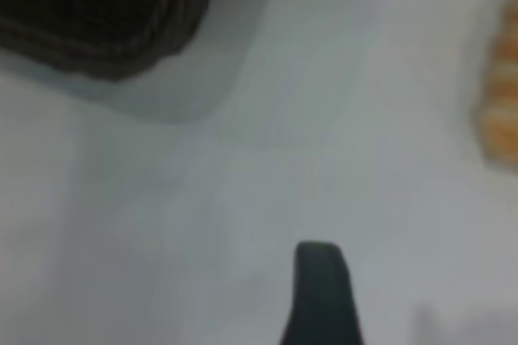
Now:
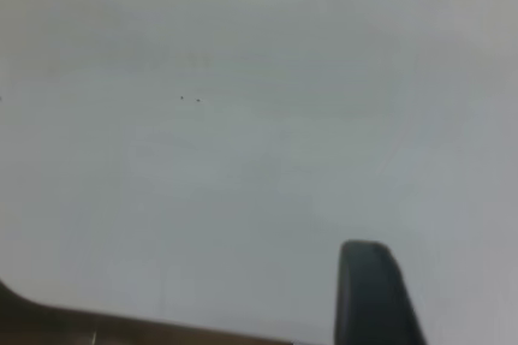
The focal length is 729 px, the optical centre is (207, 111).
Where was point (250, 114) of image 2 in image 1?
out of view
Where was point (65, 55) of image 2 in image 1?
[335, 239]
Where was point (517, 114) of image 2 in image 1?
out of view
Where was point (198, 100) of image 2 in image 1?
[497, 323]
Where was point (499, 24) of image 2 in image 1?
out of view
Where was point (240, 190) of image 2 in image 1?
out of view
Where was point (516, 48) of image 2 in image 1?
out of view
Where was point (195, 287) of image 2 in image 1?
out of view
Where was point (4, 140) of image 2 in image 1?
[261, 332]
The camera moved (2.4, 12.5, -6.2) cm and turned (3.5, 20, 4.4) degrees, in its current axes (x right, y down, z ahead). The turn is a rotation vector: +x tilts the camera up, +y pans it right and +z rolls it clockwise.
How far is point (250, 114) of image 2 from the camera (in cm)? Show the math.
Match in image 1: out of view, so can't triangulate
Depth ≈ 43.3 cm
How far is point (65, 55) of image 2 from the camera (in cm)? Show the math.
Match in image 1: (335, 239)
Lens distortion: small
Without the rotation = (335, 239) rotated by (-3.5, -20, -4.4) degrees = (89, 285)
Disparity in y = 285 - 55 = 230 px
Pixels from centre = 285 - 111 = 174 px
Depth = (focal length × move down - pixels from centre × move ahead) / disparity = (729 × 12.5 - 174 × (-6.2)) / 230 = (9112.5 - (-1078.8)) / 230 = 10191.3 / 230 = 44.3 cm
